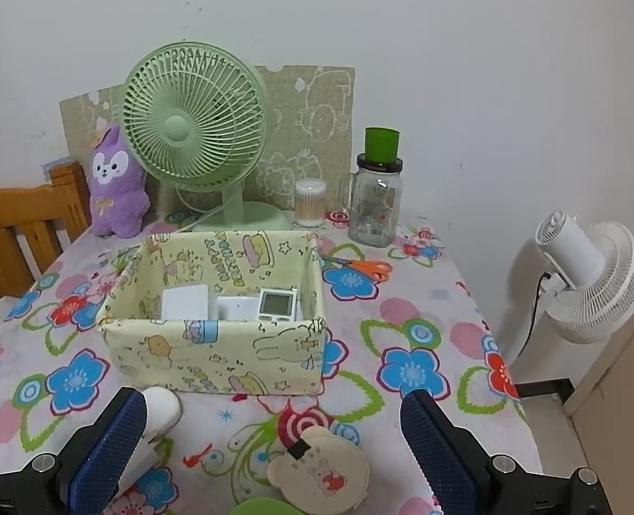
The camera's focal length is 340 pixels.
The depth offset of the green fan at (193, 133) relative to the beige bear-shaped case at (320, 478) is 0.151 meters.
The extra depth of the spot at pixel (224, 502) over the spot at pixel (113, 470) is 0.141 meters.
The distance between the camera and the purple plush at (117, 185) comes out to 0.524 meters.
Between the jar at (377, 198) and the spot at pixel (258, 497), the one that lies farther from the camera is the jar at (377, 198).
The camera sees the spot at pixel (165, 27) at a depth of 0.466 meters.
